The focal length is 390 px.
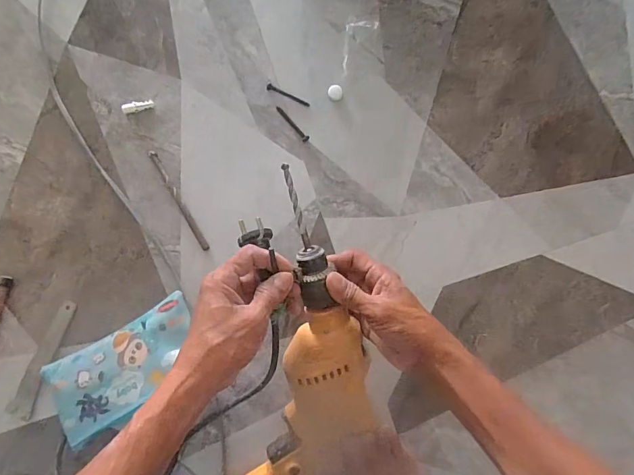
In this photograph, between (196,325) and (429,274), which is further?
(429,274)

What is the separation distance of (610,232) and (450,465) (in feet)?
1.119

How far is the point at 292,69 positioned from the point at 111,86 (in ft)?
0.781

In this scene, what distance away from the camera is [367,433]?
1.409 ft

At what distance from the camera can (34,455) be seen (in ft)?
1.500

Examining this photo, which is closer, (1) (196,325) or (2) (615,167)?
(1) (196,325)

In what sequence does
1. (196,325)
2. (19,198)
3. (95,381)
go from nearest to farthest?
(196,325)
(95,381)
(19,198)

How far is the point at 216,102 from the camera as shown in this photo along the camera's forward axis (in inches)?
19.95

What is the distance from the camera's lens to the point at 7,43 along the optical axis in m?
0.505

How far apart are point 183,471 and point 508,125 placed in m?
0.582

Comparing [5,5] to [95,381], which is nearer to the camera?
[95,381]

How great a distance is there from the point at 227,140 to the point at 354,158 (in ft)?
0.543

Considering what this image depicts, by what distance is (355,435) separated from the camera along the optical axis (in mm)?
426

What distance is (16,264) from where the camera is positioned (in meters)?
0.479

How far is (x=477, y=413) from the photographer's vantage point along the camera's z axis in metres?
0.331

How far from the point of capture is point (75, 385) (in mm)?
433

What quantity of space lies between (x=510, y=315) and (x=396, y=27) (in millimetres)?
388

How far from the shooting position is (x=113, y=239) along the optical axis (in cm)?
48.7

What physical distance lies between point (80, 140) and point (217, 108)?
183 mm

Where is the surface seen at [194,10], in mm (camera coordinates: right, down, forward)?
(-162, -300, 512)

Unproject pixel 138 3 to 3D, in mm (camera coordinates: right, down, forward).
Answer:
(-242, -317, 519)

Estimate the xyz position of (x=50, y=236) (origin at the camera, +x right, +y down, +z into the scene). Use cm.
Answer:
(-34.0, -0.1, 48.4)

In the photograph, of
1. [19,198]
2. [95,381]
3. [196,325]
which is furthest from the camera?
[19,198]
